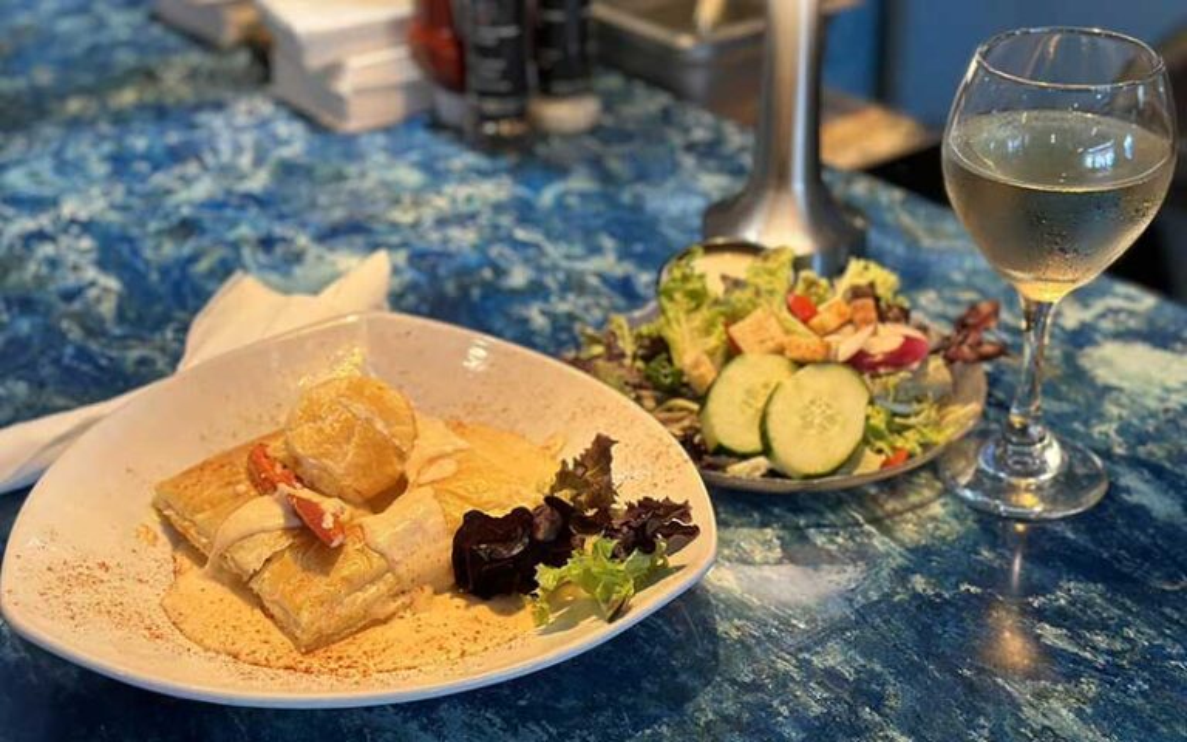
the plated entree located at (399, 534) depth = 30.6 in.
the spot at (1033, 458) depth = 34.6 in.
the wine glass depth = 31.7 in.
the mixed green salad depth = 34.1 in.
the spot at (884, 350) depth = 35.1 in.
the cucumber slice located at (815, 419) depth = 33.4 in.
